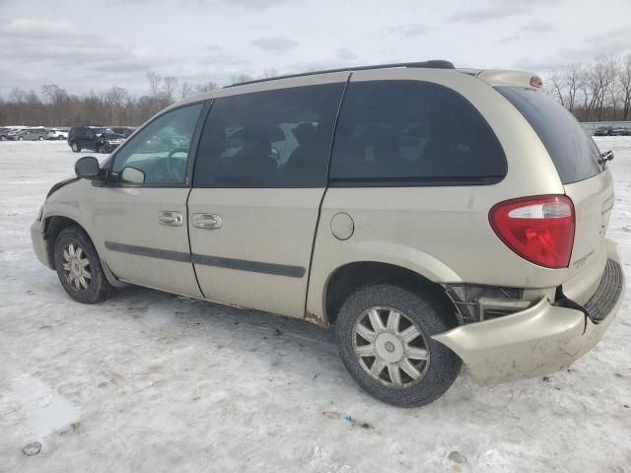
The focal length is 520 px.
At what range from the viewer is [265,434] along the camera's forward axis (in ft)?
8.72

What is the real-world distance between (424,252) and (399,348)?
57cm

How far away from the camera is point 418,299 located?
2703 millimetres

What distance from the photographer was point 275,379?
126 inches

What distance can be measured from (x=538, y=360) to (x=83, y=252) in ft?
12.4

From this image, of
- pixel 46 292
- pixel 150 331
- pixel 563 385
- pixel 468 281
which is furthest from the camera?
pixel 46 292

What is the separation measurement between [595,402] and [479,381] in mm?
833

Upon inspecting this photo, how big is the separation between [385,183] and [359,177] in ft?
0.54

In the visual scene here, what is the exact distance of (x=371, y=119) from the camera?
2887mm

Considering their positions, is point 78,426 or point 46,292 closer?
point 78,426

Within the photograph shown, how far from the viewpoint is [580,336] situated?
8.06 ft

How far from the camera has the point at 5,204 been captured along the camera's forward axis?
33.7 feet

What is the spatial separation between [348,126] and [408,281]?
3.09ft

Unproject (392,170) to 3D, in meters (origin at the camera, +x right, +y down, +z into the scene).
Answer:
(0.41, -0.35, 2.75)

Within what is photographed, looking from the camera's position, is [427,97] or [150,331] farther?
[150,331]

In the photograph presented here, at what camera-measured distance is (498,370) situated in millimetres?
2498

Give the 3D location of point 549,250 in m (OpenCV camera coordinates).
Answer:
(1.08, 0.07, 2.38)

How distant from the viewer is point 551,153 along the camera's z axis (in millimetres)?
2504

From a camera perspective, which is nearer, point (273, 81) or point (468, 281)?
point (468, 281)

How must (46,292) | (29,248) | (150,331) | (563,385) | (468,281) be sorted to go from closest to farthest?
(468,281) → (563,385) → (150,331) → (46,292) → (29,248)

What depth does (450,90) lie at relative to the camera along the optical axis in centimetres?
266

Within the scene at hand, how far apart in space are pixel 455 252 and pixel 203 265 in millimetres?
1819

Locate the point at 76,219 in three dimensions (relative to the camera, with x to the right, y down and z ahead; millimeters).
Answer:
(-2044, -148, 4406)
